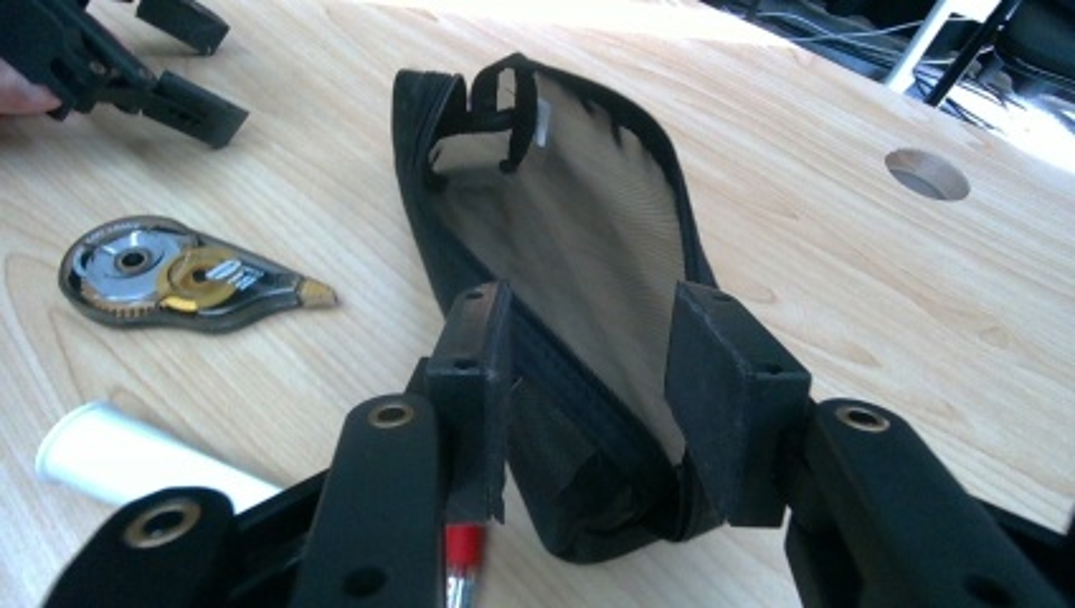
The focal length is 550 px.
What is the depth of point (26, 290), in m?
0.218
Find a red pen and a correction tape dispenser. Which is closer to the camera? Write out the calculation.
Red pen: at (462, 558), depth: about 16.7 cm
Correction tape dispenser: at (178, 277), depth: about 21.3 cm
Comparison: 16.7 < 21.3
Answer: red pen
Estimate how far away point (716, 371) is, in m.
0.085
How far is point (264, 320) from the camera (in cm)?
22.1
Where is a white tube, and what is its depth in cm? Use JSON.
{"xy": [128, 457], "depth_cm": 16.2}
